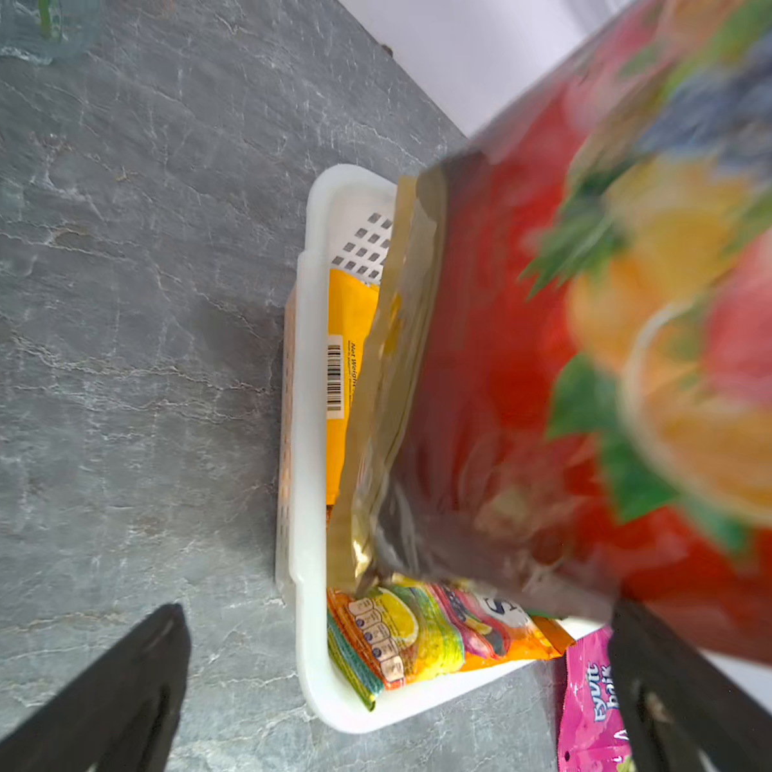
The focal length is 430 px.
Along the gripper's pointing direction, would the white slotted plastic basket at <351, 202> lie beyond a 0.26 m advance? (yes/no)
no

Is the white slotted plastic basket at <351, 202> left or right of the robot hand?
left

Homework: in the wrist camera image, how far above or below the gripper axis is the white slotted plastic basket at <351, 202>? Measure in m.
up: 0.060 m

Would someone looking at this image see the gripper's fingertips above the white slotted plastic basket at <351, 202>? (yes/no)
no

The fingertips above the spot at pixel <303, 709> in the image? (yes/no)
yes

